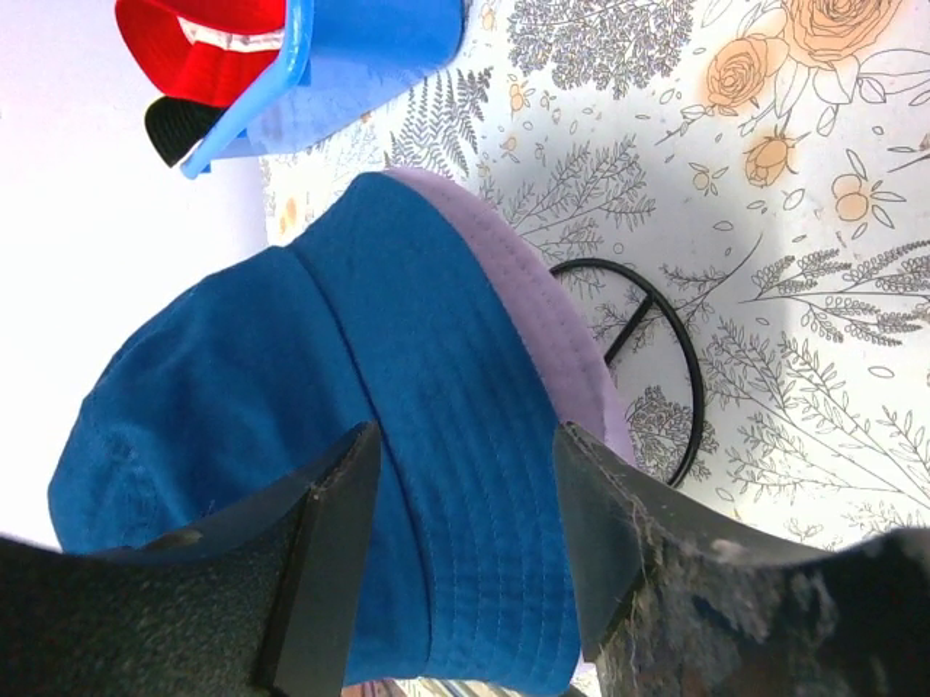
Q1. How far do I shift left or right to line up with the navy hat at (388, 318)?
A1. Just about 1.0 inches to the left.

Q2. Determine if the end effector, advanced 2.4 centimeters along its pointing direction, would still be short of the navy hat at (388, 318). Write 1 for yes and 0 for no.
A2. 1

